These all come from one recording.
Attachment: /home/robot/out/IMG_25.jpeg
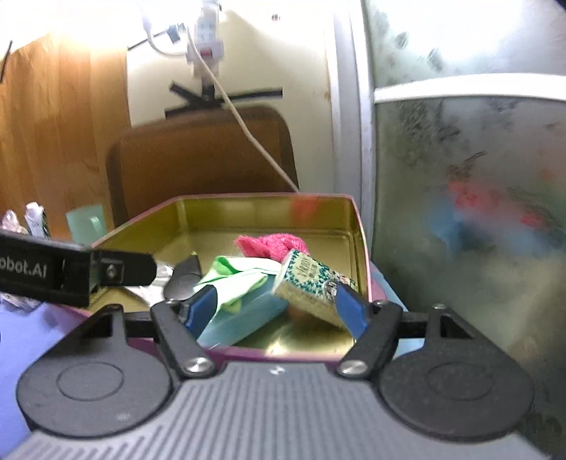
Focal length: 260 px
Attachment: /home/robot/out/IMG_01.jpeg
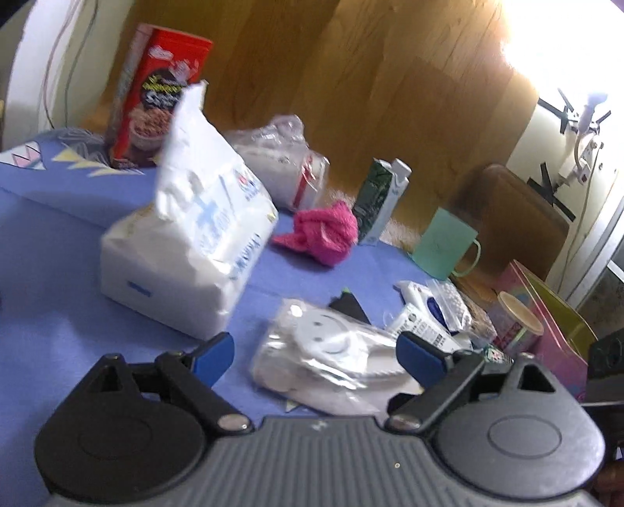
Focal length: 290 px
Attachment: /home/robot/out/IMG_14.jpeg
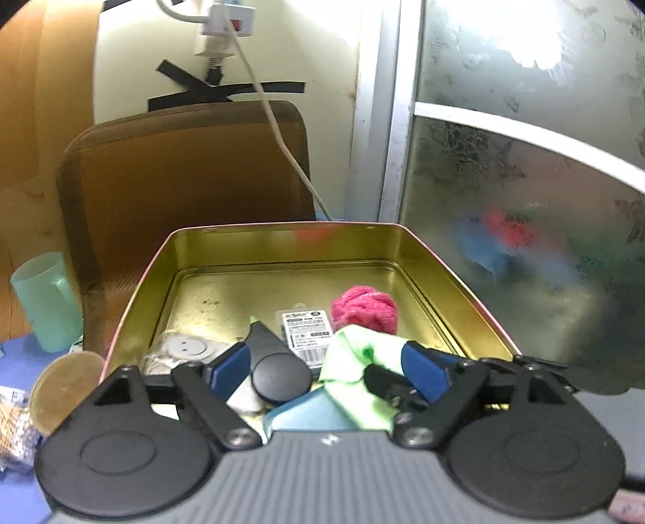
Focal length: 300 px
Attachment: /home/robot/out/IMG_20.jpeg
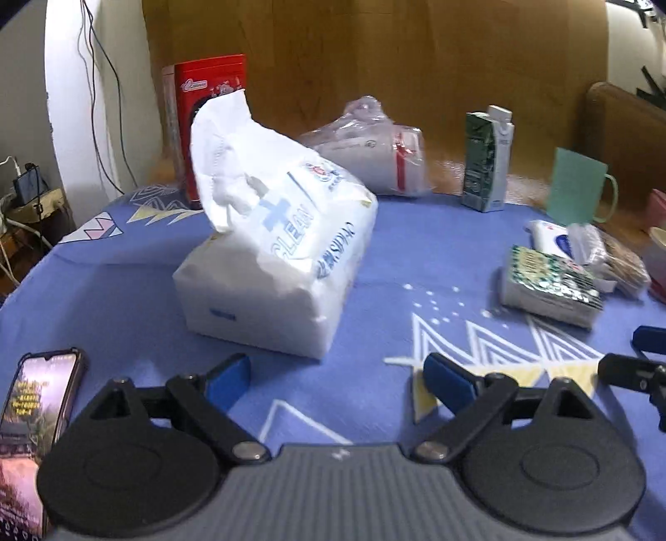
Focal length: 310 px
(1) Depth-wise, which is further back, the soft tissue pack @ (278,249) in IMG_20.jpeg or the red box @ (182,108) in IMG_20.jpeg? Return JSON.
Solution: {"result": "red box"}
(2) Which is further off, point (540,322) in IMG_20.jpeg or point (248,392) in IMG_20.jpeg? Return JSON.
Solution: {"result": "point (540,322) in IMG_20.jpeg"}
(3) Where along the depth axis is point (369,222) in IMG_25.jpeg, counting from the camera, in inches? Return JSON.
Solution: {"result_in": 20.5}
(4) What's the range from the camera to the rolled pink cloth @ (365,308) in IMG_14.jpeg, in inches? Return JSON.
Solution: {"result_in": 10.5}
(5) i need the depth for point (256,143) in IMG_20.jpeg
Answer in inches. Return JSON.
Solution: {"result_in": 7.0}
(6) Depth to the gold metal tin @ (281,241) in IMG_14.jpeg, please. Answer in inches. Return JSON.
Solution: {"result_in": 15.0}
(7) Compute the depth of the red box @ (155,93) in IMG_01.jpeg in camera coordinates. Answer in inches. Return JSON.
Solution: {"result_in": 9.6}
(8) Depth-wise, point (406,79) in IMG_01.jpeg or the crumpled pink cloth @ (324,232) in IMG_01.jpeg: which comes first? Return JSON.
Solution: {"result": "crumpled pink cloth @ (324,232) in IMG_01.jpeg"}
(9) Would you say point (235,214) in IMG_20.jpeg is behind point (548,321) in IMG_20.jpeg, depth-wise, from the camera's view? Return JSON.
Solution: {"result": false}
